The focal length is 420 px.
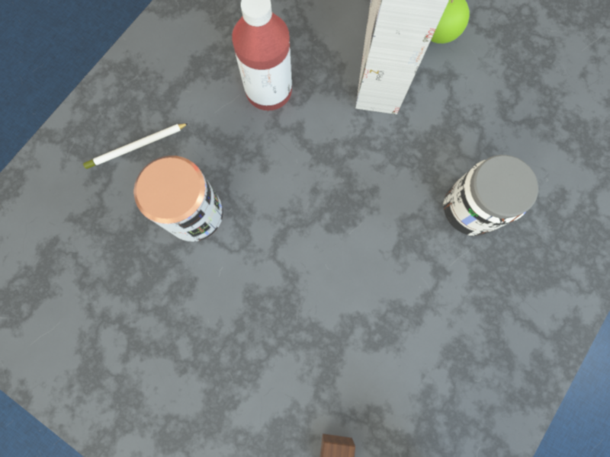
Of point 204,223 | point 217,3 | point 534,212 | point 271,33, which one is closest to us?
point 271,33

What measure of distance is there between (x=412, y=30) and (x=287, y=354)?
0.38m

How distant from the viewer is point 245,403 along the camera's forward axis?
0.50 meters

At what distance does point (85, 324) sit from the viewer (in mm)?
515

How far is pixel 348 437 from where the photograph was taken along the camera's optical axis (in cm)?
48.8

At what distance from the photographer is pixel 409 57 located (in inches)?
17.84

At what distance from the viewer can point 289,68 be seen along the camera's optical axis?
519 mm

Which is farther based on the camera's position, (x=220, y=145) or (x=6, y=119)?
(x=6, y=119)

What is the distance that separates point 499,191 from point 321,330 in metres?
0.26

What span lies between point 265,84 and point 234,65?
0.353 ft

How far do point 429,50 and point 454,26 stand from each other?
1.98 inches

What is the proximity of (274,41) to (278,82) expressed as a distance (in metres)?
0.07

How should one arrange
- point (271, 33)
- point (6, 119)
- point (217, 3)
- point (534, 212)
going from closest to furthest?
point (271, 33), point (534, 212), point (217, 3), point (6, 119)

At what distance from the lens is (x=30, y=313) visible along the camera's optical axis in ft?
1.70

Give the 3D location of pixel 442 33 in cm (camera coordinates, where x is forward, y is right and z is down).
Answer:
(56.0, 18.2, -25.7)

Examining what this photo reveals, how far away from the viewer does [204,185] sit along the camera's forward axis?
44.2 cm

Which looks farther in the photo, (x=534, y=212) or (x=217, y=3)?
(x=217, y=3)

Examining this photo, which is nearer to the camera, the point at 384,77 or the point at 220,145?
the point at 384,77

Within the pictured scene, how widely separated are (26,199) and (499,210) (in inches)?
22.60

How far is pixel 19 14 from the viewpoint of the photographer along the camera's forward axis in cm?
133.4

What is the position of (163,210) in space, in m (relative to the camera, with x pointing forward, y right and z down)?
(0.432, -0.144, -0.018)

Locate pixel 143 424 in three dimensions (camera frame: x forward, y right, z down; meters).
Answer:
(0.492, -0.187, 0.228)

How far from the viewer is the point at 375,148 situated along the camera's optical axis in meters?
0.56
